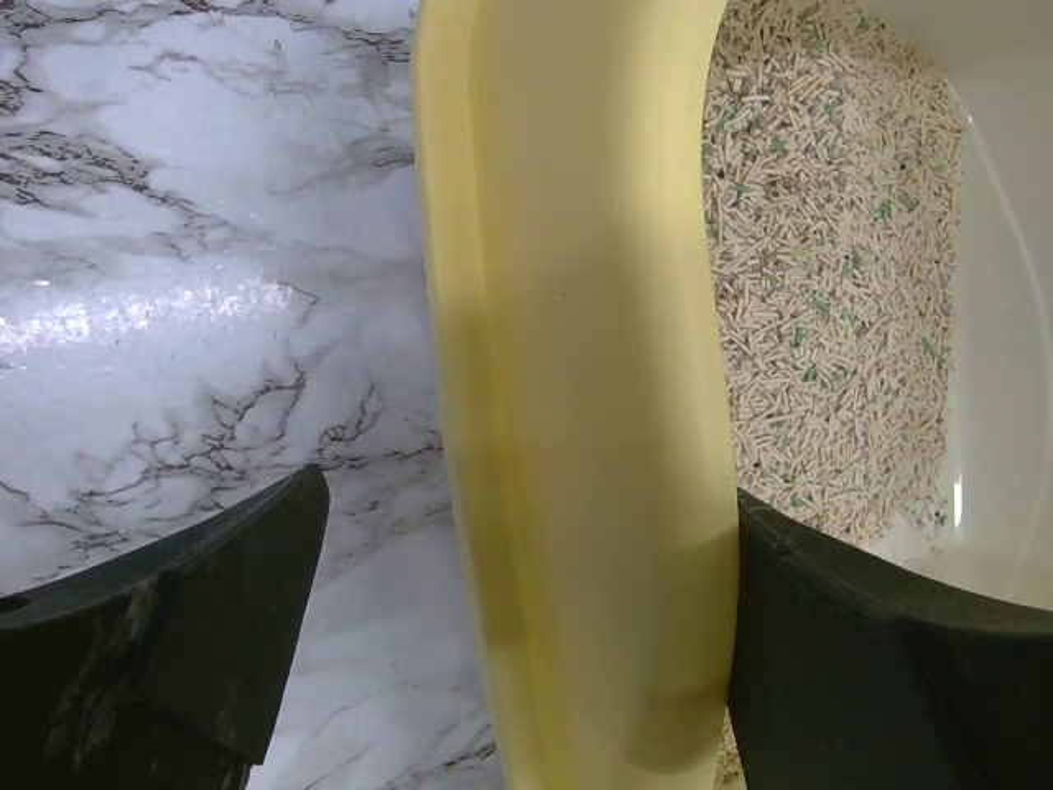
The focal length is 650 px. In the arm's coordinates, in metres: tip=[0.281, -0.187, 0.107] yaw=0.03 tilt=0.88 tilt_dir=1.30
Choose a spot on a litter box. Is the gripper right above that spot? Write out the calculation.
Litter box: at (556, 107)
Going straight down, the gripper lands at: (488, 475)
Offset right in the image ≈ 0.006 m
Offset up in the image ≈ 0.079 m
Image right, in the arm's axes = (cos(yaw), sin(yaw)) = (cos(0.03), sin(0.03)) = (1.000, 0.030)
Image up, in the arm's axes = (-sin(yaw), cos(yaw)) = (-0.030, 1.000)
Move = offset right × image right + offset up × image up = 0.006 × (1.000, 0.030) + 0.079 × (-0.030, 1.000) = (0.004, 0.079) m
New position = tip + move = (0.281, -0.187) + (0.004, 0.079) = (0.285, -0.108) m
Distance to move = √(0.004² + 0.079²) = 0.079 m
Lined up (within 0.02 m)? 0.079 ≥ 0.02, so no
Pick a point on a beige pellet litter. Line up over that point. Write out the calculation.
Beige pellet litter: at (831, 147)
Going straight down, the gripper lands at: (488, 475)
Offset right in the image ≈ 0.145 m
Offset up in the image ≈ 0.110 m
Image right, in the arm's axes = (cos(yaw), sin(yaw)) = (cos(0.03), sin(0.03)) = (1.000, 0.030)
Image up, in the arm's axes = (-sin(yaw), cos(yaw)) = (-0.030, 1.000)
Move = offset right × image right + offset up × image up = 0.145 × (1.000, 0.030) + 0.110 × (-0.030, 1.000) = (0.142, 0.114) m
New position = tip + move = (0.281, -0.187) + (0.142, 0.114) = (0.423, -0.073) m
Distance to move = √(0.142² + 0.114²) = 0.182 m
Lined up to begin with (within 0.02 m)? 0.182 ≥ 0.02, so no
